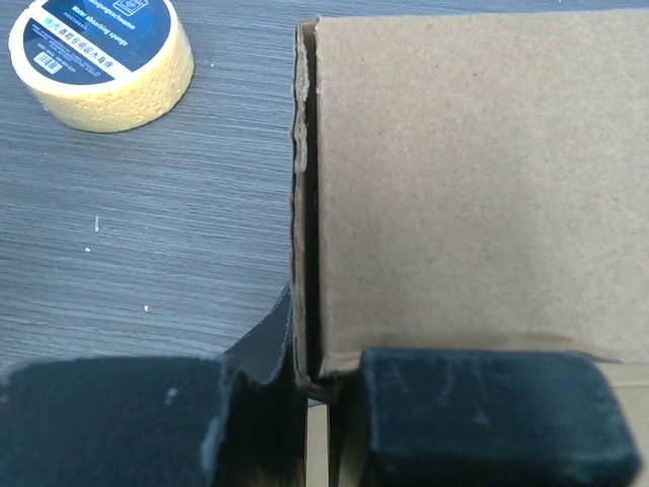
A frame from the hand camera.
Query: From this vantage point, how far off is the upright double wall at (477, 183)? Tell me briefly.
Result: The distance from the camera to the upright double wall at (477, 183) is 2.3 inches.
Query: From this vantage point, how far off is the spot at pixel (537, 253)? Tell me briefly.
Result: The distance from the camera to the spot at pixel (537, 253) is 2.1 inches.
Query: From this vantage point, how far off is the spot at pixel (407, 119)? Tell me briefly.
Result: The distance from the camera to the spot at pixel (407, 119) is 2.4 inches.
